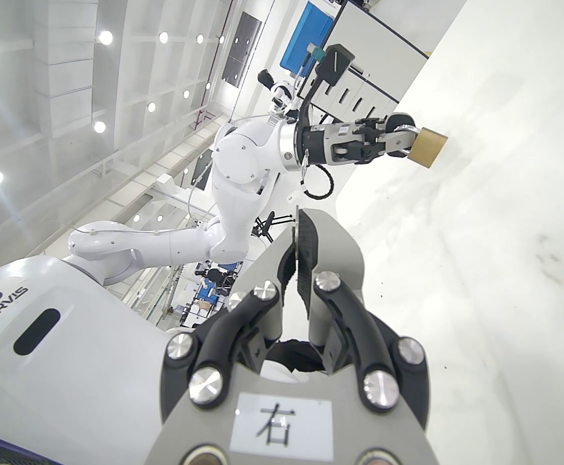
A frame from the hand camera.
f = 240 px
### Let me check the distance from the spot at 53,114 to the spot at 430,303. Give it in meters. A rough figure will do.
Roughly 4.34 meters.

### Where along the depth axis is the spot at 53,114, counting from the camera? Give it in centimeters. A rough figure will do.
Roughly 282 centimeters.

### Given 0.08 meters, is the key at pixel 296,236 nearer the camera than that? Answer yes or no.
No.

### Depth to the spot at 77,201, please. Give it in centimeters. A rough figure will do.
Roughly 382 centimeters.

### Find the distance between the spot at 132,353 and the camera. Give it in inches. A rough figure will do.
Roughly 14 inches.

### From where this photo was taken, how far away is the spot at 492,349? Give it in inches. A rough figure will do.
Roughly 7 inches.

